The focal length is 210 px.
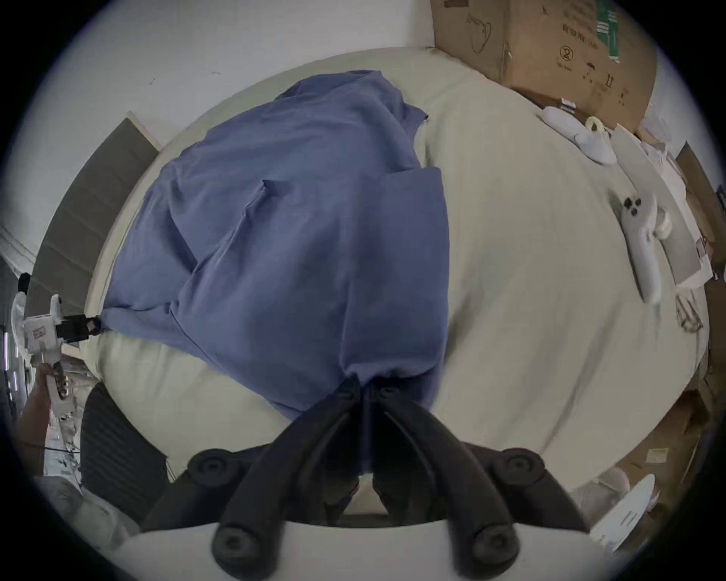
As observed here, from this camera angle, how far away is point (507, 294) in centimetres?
11.6

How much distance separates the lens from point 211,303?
0.142m

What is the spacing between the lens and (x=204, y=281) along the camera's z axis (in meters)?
0.148

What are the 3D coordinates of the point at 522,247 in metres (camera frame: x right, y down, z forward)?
(0.112, -0.030, 0.121)

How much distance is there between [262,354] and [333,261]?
7.4cm

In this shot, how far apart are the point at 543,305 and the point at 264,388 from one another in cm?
18.9

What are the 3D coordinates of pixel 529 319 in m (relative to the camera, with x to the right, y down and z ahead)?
(0.107, 0.018, 0.109)

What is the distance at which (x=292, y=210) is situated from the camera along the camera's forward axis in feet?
0.497

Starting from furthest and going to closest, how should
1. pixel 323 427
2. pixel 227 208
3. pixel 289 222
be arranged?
pixel 227 208
pixel 289 222
pixel 323 427

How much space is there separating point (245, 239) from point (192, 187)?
0.146m

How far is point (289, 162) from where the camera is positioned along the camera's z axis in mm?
171

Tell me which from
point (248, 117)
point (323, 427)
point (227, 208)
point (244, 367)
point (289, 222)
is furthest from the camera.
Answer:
point (248, 117)

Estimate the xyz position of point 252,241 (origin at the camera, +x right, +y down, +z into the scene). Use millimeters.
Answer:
(-87, -39, 153)

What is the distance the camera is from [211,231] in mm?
170

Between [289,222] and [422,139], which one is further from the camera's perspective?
[422,139]

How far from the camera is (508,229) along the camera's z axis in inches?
5.04

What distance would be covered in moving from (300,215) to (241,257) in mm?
57

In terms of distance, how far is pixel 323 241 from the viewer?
0.137 m

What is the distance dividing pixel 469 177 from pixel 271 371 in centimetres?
20.9

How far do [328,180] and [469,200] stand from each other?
111mm

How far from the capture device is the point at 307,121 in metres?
0.183

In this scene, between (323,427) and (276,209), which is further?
(276,209)

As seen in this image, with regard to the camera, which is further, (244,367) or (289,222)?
(289,222)
